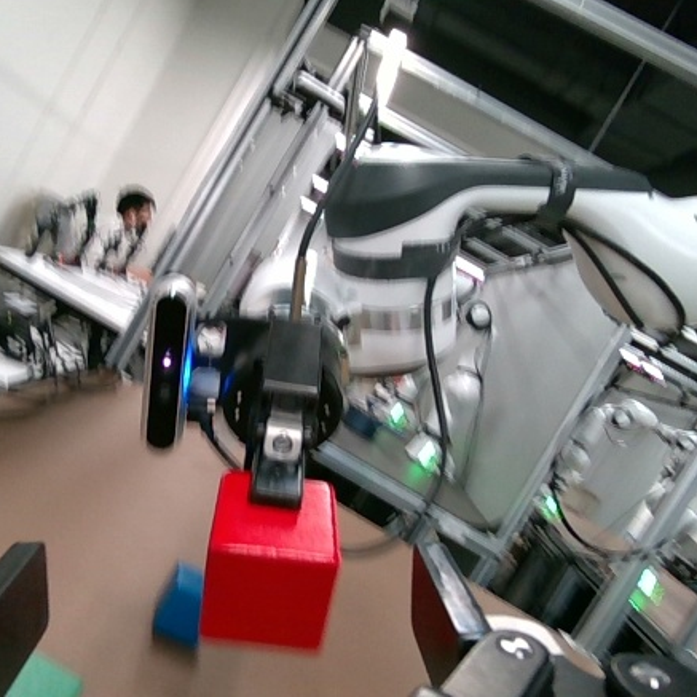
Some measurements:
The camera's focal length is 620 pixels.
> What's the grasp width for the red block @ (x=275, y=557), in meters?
about 0.057 meters
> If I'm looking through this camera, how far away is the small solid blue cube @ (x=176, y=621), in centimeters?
about 61.3 centimeters
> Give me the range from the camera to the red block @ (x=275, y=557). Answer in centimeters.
about 26.9 centimeters
